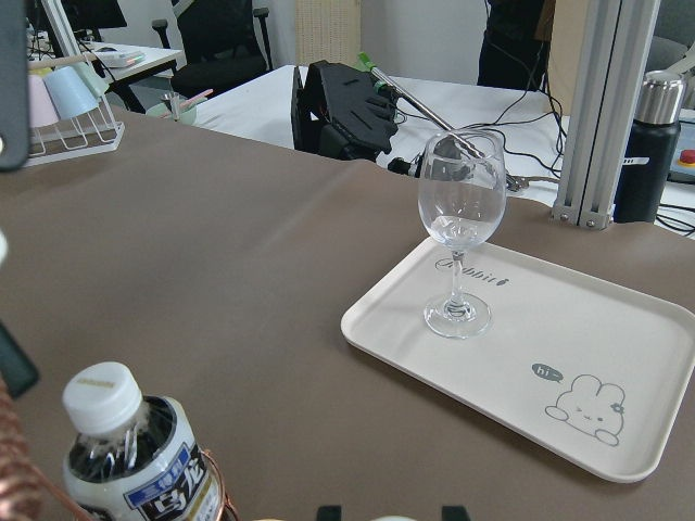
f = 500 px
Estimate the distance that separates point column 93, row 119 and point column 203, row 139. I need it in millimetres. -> That's roughly 272 millimetres.
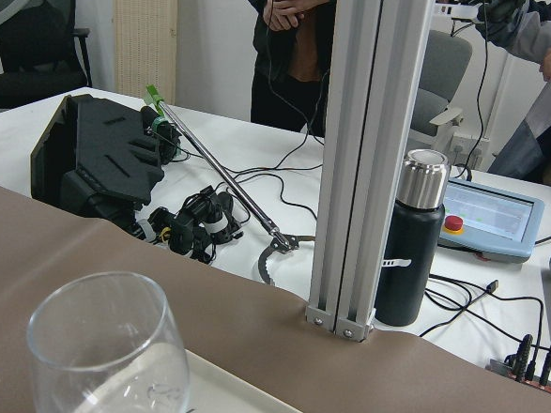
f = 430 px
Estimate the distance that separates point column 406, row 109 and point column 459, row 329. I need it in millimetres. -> That's roughly 406 millimetres.
